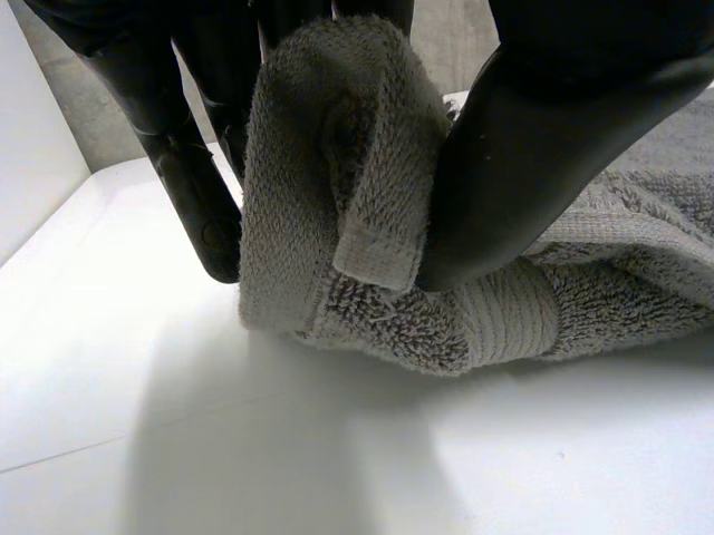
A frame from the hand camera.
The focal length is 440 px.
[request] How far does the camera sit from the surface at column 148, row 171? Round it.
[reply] ~55 centimeters
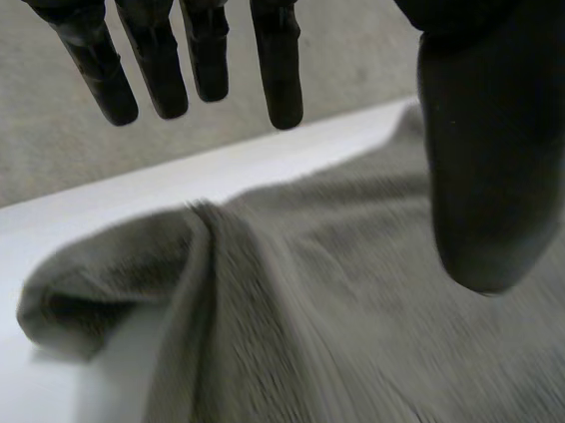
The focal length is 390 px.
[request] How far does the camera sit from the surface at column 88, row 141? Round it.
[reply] ~64 centimeters
